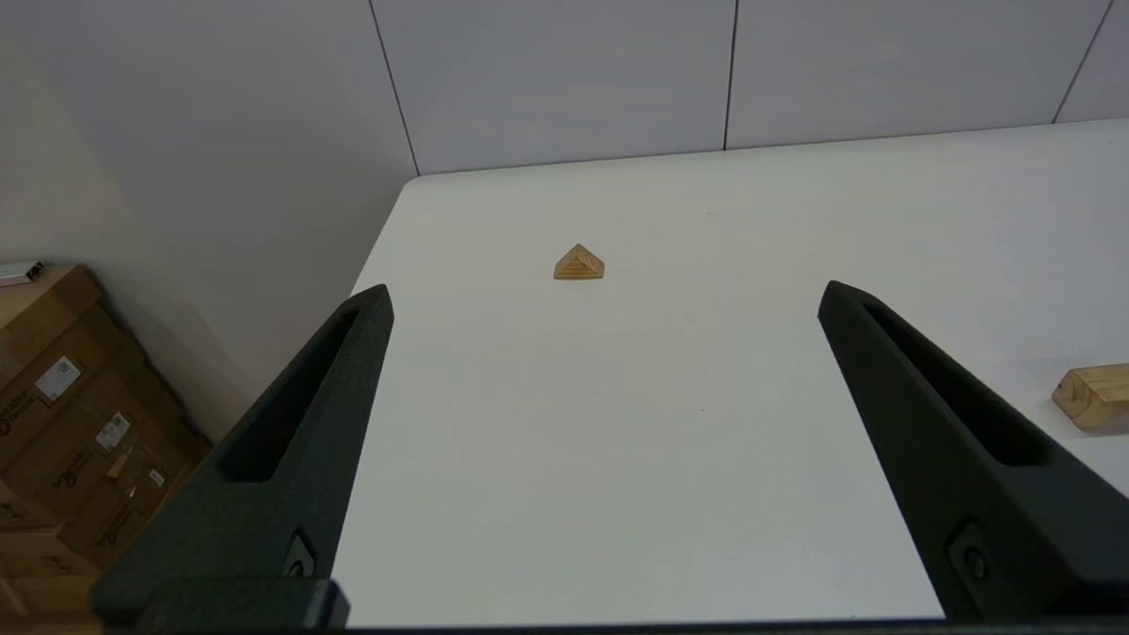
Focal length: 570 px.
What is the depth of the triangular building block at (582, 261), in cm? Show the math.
True size ≈ 4.1 cm
Edges: (558, 261), (601, 261)
Apparent size = 601 − 558 = 43 px
Distance = focal length × true size ÷ apparent size = 570 × 4.1 ÷ 43 = 54.3 cm
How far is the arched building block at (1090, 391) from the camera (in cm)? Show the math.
True size ≈ 4.1 cm
Edges: (1088, 366), (1095, 431)
Apparent size = √((1095 − 1088)² + (431 − 366)²) = 65 px
Distance = focal length × true size ÷ apparent size = 570 × 4.1 ÷ 65 = 36.0 cm
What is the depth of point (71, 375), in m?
0.900
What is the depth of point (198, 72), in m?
0.669
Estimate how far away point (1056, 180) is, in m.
0.613
